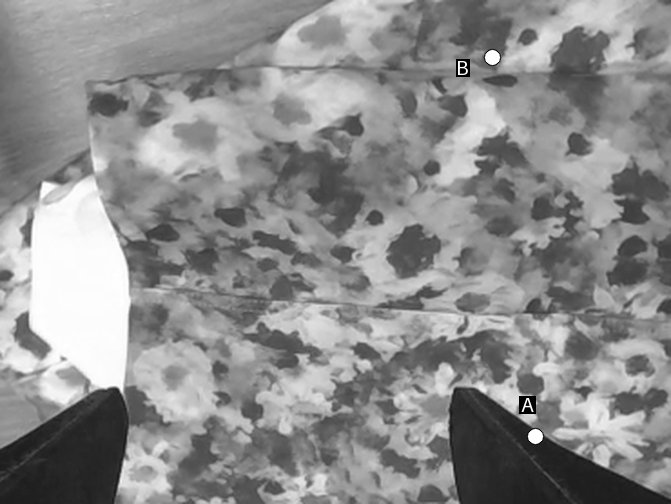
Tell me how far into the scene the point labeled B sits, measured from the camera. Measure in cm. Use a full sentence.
From the lens, the point labeled B is about 27.9 cm away.
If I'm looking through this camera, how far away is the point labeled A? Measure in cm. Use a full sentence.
Relative to the camera, the point labeled A sits at a depth of 11.0 cm.
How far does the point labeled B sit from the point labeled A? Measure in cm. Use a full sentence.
The vector from the point labeled A to the point labeled B has a length of 19.9 cm.
